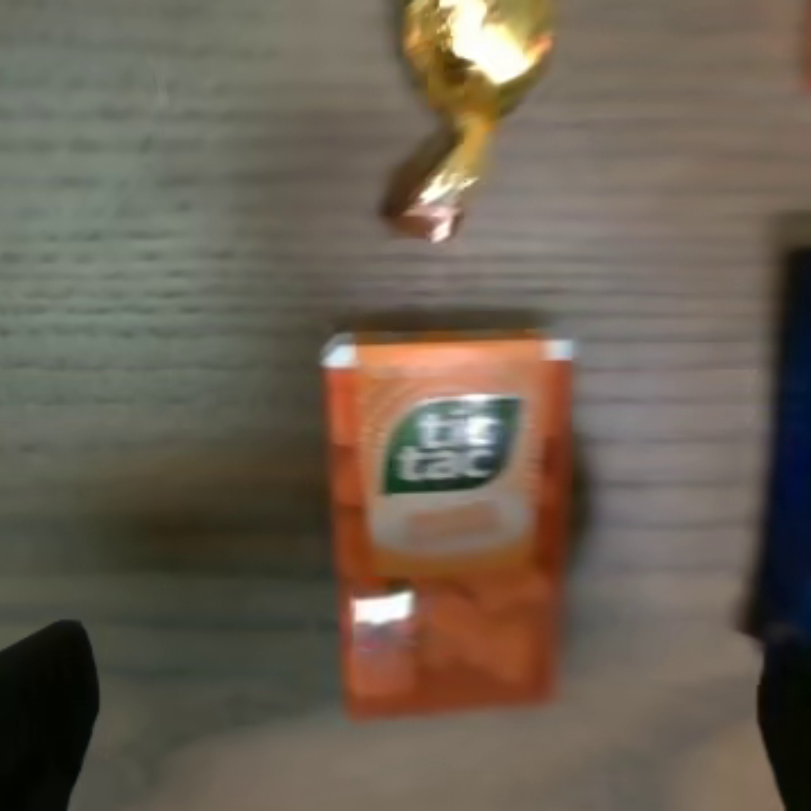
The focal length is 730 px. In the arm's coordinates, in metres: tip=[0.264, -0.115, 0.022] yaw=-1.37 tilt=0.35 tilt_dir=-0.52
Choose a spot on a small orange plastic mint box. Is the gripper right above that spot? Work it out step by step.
Small orange plastic mint box: at (447, 519)
Going straight down, the gripper lands at: (397, 625)
Error right in the image ≈ 0.007 m
Error up in the image ≈ 0.018 m
Image right, in the arm's axes = (cos(yaw), sin(yaw)) = (cos(-1.37), sin(-1.37)) = (0.199, -0.980)
Image up, in the arm's axes = (-sin(yaw), cos(yaw)) = (0.980, 0.199)
Move = error right × image right + error up × image up = 0.007 × (0.199, -0.980) + 0.018 × (0.980, 0.199) = (0.019, -0.003) m
Goal = tip + move = (0.264, -0.115) + (0.019, -0.003) = (0.283, -0.118) m
Length of the move = √(0.019² + (-0.003)²) = 0.019 m
Lined up (within 0.02 m)? 0.019 < 0.02, so yes
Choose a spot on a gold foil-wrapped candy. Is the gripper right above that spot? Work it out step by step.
Gold foil-wrapped candy: at (462, 66)
Going straight down, the gripper lands at: (397, 625)
Error right in the image ≈ 0.010 m
Error up in the image ≈ 0.081 m
Image right, in the arm's axes = (cos(yaw), sin(yaw)) = (cos(-1.37), sin(-1.37)) = (0.199, -0.980)
Image up, in the arm's axes = (-sin(yaw), cos(yaw)) = (0.980, 0.199)
Move = error right × image right + error up × image up = 0.010 × (0.199, -0.980) + 0.081 × (0.980, 0.199) = (0.081, 0.006) m
Goal = tip + move = (0.264, -0.115) + (0.081, 0.006) = (0.345, -0.109) m
Length of the move = √(0.081² + 0.006²) = 0.081 m
Lined up (within 0.02 m)? 0.081 ≥ 0.02, so no
